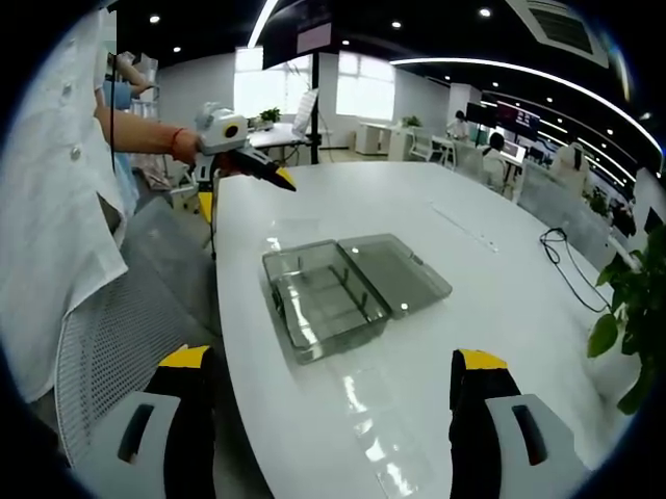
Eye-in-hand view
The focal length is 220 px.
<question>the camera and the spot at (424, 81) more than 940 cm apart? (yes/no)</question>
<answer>No</answer>
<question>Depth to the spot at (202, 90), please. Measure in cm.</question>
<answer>309.9</answer>
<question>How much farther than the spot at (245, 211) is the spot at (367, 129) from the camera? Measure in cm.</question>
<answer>382.1</answer>
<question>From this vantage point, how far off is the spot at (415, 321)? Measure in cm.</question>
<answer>27.8</answer>
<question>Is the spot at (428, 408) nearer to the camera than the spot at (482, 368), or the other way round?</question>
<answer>spot at (482, 368)</answer>
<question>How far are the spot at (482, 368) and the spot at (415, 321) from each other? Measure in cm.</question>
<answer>21.6</answer>
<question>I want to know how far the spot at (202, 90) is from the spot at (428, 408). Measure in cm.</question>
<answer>553.5</answer>
